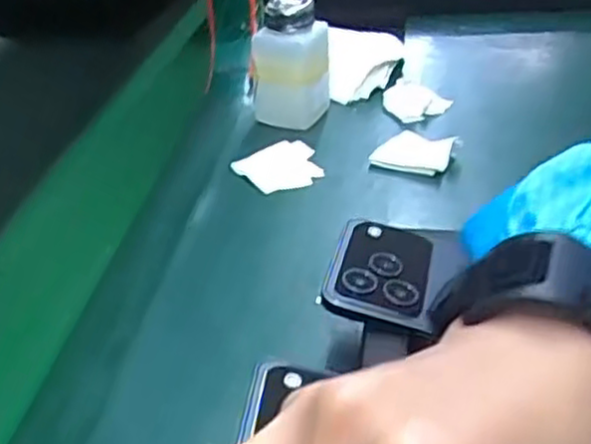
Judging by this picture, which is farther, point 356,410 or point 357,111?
point 357,111

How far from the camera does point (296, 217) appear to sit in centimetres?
50.6

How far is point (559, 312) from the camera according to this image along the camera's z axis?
0.22m

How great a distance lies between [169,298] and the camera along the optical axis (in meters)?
0.44

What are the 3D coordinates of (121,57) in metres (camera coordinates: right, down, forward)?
(-0.258, -0.246, 1.052)

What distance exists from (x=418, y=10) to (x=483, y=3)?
69 mm

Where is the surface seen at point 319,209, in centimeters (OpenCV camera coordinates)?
(1.6, -0.9, 51.3)

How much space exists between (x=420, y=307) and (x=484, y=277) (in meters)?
0.12

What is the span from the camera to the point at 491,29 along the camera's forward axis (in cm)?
75.8

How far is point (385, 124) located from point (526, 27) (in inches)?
9.39

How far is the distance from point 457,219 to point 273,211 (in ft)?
0.40

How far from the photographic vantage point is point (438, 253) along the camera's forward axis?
386 mm

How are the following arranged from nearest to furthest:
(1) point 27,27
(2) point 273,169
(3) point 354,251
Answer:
(3) point 354,251 < (2) point 273,169 < (1) point 27,27

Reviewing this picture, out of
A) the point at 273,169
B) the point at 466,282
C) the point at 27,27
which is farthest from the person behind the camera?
the point at 27,27

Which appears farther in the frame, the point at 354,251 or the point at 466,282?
the point at 354,251

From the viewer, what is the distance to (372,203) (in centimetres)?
51.4

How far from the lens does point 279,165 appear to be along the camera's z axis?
0.55 meters

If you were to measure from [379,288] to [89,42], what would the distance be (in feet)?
2.63

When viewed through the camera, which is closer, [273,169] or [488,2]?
[273,169]

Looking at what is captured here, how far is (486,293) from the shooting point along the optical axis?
0.24 meters

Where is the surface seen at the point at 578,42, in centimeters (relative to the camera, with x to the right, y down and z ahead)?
(27.4, -17.6, 74.7)

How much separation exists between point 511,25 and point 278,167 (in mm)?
341

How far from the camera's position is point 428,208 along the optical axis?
505mm
